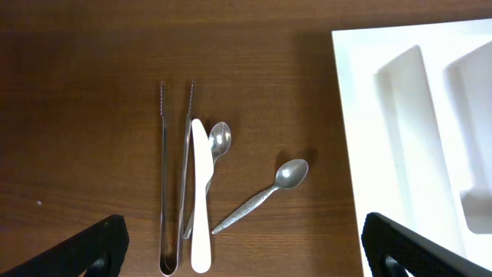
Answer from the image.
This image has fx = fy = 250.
I need to line up with the spoon located at column 293, row 171. How far sideways?
[a] left by 5.2 centimeters
[b] right by 5.2 centimeters
Answer: b
Give me the fingertip distance to the white knife.
[a] 30.5 centimeters
[b] 21.1 centimeters
Answer: b
Ignoring left-right and up-down, how far ahead of the fingers along the approach axis is the spoon located at column 293, row 171?
[a] 16.4 centimeters
[b] 79.4 centimeters
[c] 27.7 centimeters
[d] 46.9 centimeters
Answer: a
